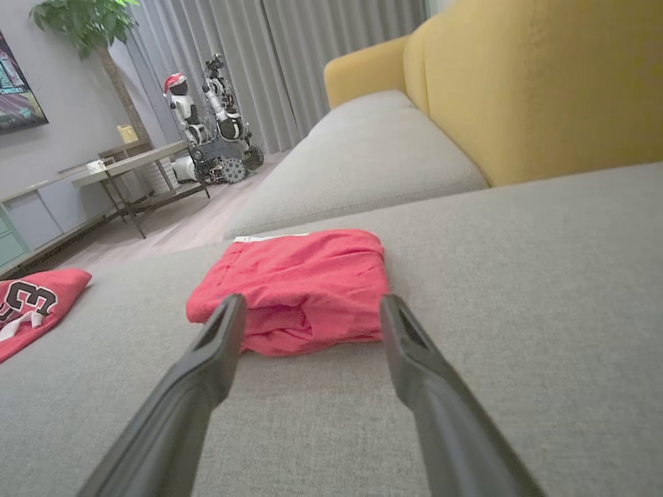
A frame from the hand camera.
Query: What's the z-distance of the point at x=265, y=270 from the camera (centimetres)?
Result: 29.1 centimetres
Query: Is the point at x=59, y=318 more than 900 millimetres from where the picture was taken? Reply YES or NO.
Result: NO
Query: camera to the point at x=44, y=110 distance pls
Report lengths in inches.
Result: 99.5 inches
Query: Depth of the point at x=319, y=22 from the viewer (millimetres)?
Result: 3347 millimetres
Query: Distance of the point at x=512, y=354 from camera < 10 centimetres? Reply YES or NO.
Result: NO
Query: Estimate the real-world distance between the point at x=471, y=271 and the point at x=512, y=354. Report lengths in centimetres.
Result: 9.1 centimetres
